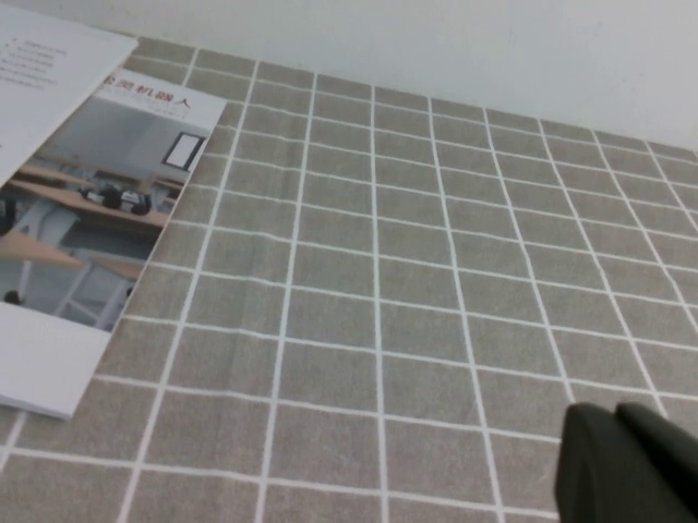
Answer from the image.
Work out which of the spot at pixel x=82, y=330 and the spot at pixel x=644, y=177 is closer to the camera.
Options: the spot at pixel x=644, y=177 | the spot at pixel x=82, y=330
the spot at pixel x=82, y=330
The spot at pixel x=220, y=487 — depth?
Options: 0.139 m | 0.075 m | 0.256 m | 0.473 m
0.256 m
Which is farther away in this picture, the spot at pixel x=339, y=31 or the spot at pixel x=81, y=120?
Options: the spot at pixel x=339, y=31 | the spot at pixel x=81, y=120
the spot at pixel x=339, y=31
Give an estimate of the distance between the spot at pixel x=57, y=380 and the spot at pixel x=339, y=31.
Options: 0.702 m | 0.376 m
0.376 m
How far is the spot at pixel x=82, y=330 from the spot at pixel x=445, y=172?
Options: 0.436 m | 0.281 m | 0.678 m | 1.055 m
0.281 m
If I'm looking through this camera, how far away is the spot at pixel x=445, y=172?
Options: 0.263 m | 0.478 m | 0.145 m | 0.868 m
0.478 m
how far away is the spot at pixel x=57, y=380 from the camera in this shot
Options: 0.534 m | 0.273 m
0.273 m
